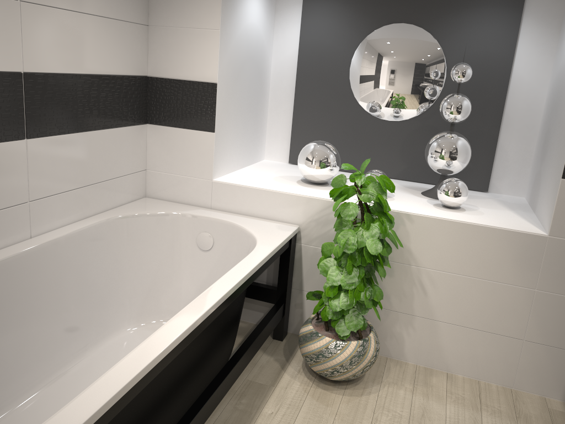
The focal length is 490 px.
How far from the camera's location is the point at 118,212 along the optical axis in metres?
2.69

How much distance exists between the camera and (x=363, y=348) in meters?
2.36

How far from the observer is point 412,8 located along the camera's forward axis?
3.07 m

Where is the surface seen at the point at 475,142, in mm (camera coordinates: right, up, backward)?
(1233, 339, -3119)

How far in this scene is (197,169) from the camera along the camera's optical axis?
288 cm

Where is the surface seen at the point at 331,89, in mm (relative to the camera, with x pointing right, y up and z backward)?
(338, 730, -3346)

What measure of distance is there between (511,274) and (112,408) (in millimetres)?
1963

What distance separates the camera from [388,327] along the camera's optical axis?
8.85ft

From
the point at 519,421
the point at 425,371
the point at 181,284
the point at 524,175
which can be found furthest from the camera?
the point at 524,175

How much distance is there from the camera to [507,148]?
3.09 metres

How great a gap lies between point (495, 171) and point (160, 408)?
246 cm

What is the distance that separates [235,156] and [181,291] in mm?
905

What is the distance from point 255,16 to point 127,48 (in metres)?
0.86

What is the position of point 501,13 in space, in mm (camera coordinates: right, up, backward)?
(1308, 1090, -2923)

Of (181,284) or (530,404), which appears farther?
(181,284)

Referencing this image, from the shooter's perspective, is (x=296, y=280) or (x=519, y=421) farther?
(x=296, y=280)

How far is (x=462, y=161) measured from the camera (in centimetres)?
279

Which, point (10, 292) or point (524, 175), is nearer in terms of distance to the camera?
point (10, 292)

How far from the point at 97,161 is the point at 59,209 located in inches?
13.2

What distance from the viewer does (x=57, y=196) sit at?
2331mm

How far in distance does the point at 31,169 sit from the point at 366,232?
1.54 metres

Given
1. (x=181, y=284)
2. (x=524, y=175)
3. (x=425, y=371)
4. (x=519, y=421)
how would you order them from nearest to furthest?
1. (x=519, y=421)
2. (x=425, y=371)
3. (x=181, y=284)
4. (x=524, y=175)

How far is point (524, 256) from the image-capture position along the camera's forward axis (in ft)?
7.84
